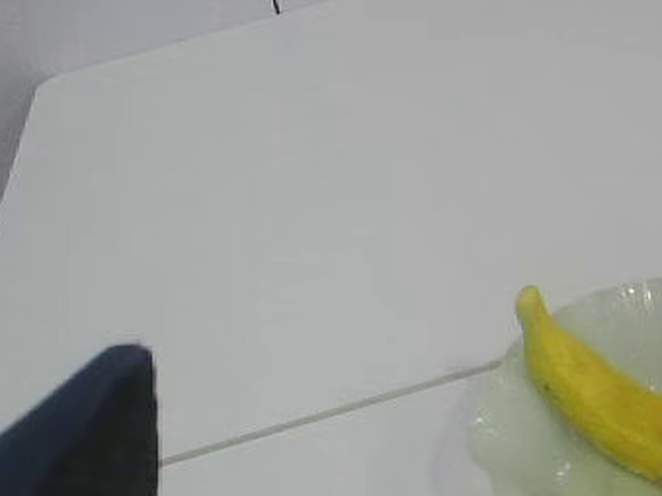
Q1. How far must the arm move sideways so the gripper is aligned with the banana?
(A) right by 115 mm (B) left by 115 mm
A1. A

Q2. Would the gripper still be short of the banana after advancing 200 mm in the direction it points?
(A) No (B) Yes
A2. B

